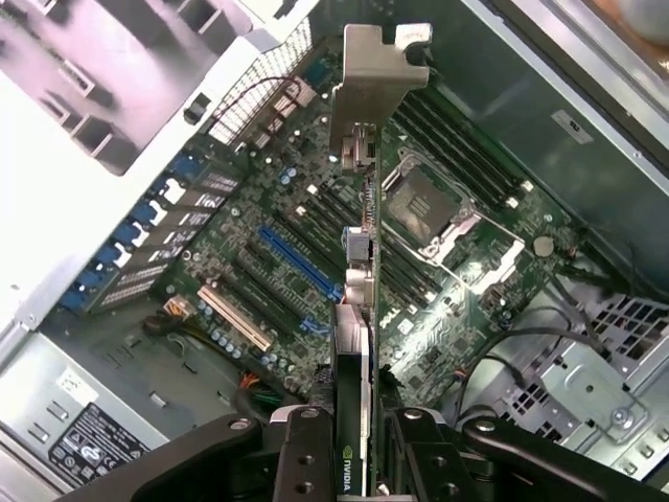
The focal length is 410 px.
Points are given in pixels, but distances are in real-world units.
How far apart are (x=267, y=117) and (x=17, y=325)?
0.248 metres

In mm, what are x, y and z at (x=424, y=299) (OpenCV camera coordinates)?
(88, 42, 398)

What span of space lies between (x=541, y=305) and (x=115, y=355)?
0.381 meters

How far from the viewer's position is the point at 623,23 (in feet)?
1.317

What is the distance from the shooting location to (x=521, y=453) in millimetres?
88

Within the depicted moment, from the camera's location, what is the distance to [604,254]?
1.329 feet

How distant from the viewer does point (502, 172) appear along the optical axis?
386 mm

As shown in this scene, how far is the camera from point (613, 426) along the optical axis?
0.324m

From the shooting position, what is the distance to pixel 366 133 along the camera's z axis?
0.465ft

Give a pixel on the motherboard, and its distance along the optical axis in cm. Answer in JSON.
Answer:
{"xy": [314, 242], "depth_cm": 39.8}

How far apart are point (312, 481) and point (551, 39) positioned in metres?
0.264

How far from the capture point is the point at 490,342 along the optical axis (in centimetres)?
40.0

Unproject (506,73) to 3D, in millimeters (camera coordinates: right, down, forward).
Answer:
(115, -121, 271)

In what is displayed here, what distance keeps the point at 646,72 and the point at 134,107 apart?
510 mm

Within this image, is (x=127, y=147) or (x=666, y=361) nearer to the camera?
(x=666, y=361)

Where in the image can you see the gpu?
(361,272)

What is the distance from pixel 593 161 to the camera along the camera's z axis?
0.284 meters

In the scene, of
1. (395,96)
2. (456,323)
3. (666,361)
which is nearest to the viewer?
(395,96)

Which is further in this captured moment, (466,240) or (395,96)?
(466,240)
